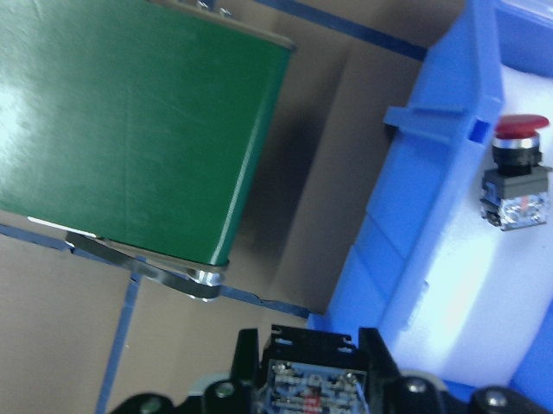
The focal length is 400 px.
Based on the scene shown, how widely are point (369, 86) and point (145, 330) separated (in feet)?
0.929

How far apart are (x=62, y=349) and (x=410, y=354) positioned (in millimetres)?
315

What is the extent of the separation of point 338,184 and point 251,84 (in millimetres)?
122

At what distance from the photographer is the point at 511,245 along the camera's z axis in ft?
1.091

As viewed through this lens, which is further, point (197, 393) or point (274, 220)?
point (274, 220)

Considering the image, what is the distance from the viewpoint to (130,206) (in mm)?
255

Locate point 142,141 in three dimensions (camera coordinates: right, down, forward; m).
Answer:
(-0.086, -0.039, 0.245)

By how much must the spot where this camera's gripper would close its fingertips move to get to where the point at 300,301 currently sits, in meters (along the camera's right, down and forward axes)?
(0.006, 0.026, 0.193)

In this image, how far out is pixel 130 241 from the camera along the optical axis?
0.852 feet

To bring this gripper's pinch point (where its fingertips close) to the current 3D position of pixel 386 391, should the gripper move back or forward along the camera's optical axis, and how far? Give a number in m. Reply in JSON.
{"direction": "back", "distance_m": 0.042}

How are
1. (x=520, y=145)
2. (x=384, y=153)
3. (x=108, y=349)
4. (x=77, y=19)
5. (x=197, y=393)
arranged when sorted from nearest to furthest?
(x=197, y=393) < (x=77, y=19) < (x=520, y=145) < (x=384, y=153) < (x=108, y=349)

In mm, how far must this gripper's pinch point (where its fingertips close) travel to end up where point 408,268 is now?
80

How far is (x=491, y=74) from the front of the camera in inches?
7.83

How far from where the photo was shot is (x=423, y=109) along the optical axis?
249 mm

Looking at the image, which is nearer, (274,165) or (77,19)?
(77,19)

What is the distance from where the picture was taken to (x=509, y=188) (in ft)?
0.937

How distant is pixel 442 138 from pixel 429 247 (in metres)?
0.060

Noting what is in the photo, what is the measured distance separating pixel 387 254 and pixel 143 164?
0.539ft

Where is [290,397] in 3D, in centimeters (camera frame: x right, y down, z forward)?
(0.3, 6.6, 13.6)

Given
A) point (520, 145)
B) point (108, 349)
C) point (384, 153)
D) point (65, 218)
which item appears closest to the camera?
point (65, 218)

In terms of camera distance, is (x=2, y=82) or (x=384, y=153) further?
(x=384, y=153)

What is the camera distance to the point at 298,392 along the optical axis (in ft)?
0.447

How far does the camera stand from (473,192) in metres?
0.320

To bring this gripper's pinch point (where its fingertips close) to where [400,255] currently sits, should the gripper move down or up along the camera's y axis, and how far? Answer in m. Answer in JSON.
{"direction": "up", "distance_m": 0.030}

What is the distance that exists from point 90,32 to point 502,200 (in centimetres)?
29.3

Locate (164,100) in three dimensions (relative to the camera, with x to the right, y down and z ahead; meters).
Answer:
(-0.070, -0.062, 0.239)

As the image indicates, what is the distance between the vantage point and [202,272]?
272 millimetres
